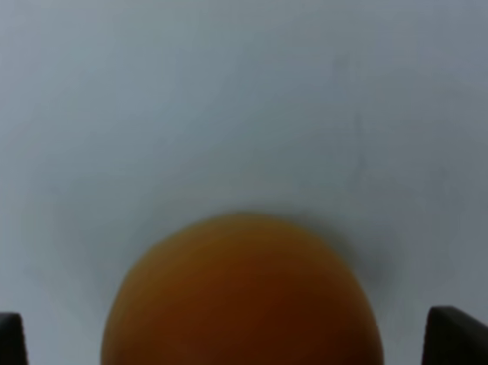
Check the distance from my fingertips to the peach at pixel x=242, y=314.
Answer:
0.007 meters
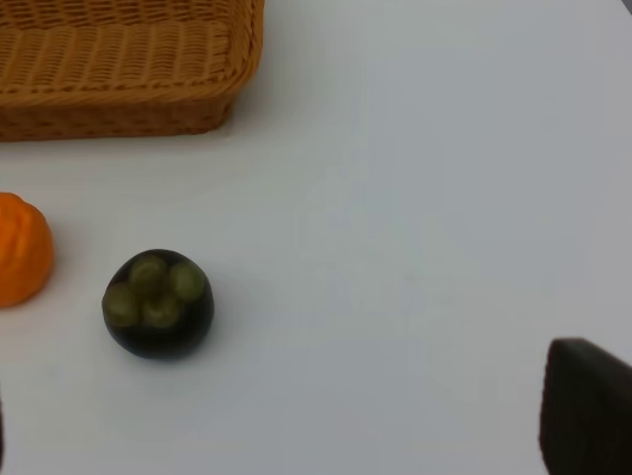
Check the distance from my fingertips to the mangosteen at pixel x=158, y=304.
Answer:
0.273 meters
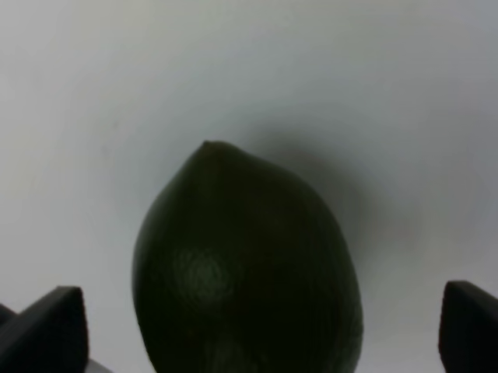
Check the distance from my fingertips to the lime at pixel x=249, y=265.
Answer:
0.022 meters
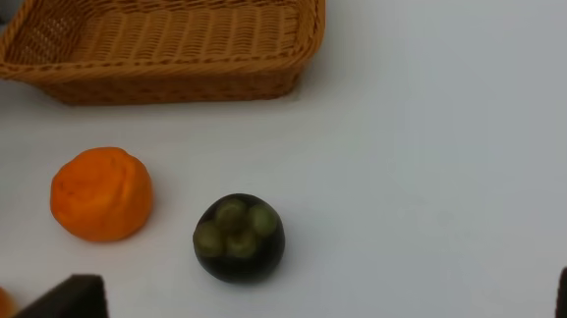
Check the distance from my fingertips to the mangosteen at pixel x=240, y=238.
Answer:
0.272 meters
